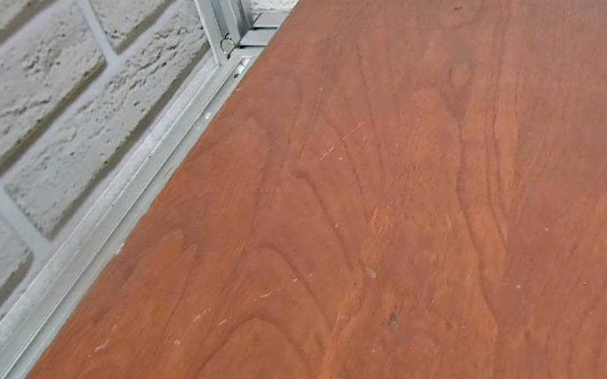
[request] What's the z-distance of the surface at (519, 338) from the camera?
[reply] 17.6 cm
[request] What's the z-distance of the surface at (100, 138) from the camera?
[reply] 37.7 cm
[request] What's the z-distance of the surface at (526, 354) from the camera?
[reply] 17.0 cm
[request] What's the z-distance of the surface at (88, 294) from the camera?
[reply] 24.9 cm
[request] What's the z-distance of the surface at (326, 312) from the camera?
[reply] 20.8 cm
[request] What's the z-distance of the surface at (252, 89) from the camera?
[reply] 35.9 cm
